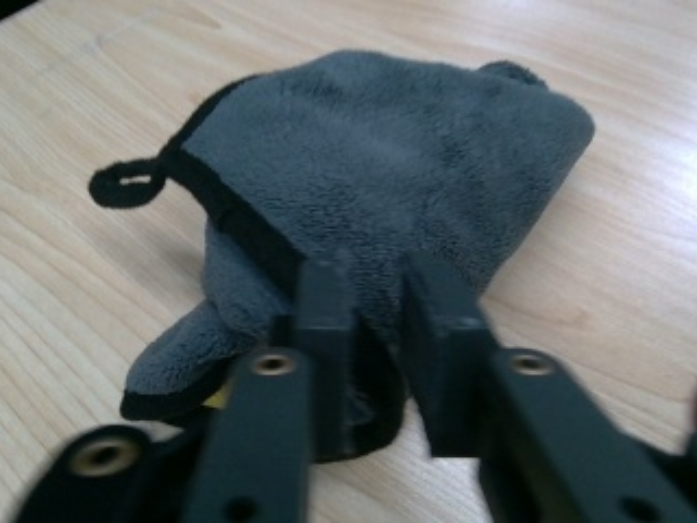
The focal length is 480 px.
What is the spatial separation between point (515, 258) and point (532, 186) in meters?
0.04

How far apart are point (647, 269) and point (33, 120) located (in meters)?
0.30

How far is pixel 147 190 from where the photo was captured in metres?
0.17

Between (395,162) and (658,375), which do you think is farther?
(658,375)

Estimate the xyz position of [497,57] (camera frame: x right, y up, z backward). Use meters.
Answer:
(0.081, 0.110, -0.258)

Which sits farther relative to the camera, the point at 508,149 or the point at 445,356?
the point at 508,149

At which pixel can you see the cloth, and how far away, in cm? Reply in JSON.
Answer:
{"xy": [386, 164], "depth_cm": 14.0}

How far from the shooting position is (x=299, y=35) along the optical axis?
276 mm

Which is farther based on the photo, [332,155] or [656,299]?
[656,299]

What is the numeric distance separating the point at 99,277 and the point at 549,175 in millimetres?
176

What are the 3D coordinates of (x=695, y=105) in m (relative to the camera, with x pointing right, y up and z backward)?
(0.167, 0.075, -0.231)

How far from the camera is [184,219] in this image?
20.5cm

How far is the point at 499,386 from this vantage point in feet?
0.22

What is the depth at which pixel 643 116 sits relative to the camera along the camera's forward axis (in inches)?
8.99

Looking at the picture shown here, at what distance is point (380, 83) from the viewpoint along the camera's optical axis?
0.15m

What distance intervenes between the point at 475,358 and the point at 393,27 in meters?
0.25

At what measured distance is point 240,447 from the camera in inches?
2.12

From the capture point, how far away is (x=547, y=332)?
6.72 inches
